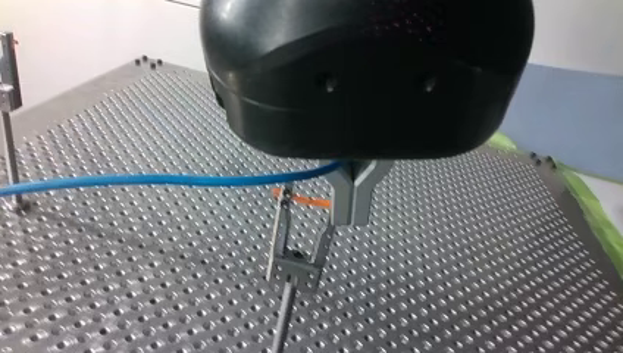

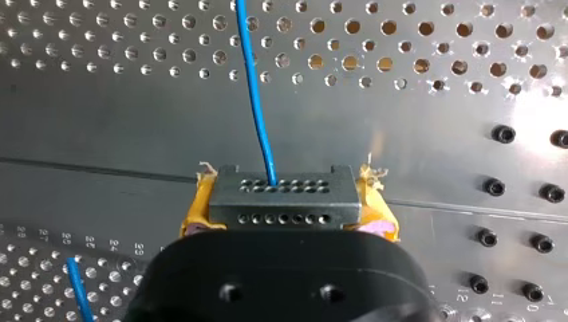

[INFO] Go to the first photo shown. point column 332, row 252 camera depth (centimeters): 47
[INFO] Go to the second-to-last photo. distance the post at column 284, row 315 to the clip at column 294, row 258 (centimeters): 5
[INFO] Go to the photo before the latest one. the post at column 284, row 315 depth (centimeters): 29
